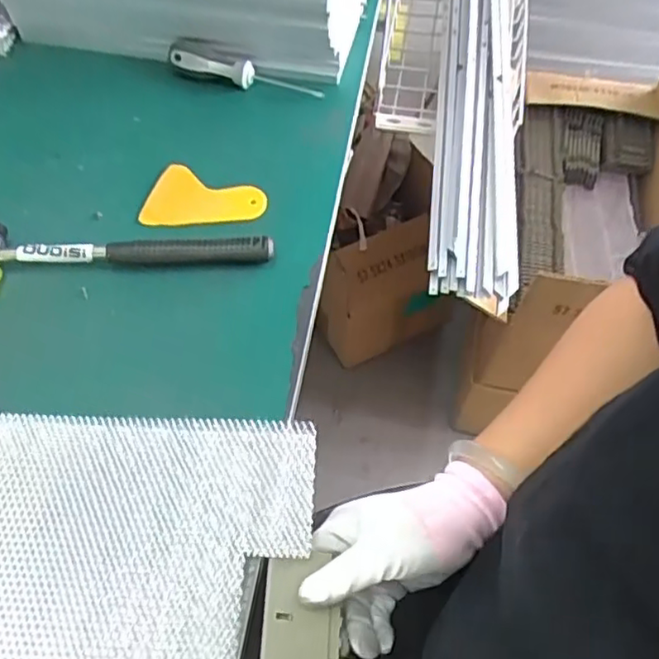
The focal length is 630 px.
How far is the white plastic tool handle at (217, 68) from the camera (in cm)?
59.7
